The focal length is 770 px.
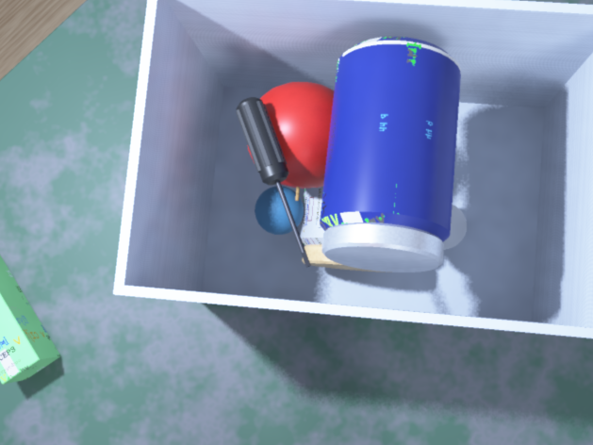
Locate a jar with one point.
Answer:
(391, 156)

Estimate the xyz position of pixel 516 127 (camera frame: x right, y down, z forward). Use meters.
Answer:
(0.194, -0.084, 0.672)

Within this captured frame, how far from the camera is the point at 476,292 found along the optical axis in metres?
0.66

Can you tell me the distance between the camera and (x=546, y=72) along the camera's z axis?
22.60 inches

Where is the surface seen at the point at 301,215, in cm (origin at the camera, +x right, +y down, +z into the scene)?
(0.4, -0.6, 61.7)

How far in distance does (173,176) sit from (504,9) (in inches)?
10.07

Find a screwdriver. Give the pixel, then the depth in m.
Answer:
(267,153), 0.515 m

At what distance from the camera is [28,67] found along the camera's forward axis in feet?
2.38

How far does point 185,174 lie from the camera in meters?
0.59

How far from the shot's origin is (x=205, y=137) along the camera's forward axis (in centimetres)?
64.7

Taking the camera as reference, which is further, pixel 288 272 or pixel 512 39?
pixel 288 272

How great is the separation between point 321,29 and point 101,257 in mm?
306

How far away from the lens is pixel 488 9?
0.47 meters

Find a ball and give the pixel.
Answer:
(275, 212)

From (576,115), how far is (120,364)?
0.44 m

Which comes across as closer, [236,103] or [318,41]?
[318,41]

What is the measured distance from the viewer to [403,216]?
1.490 ft

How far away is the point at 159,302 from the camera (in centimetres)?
69.0

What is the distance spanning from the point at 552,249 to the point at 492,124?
0.14m
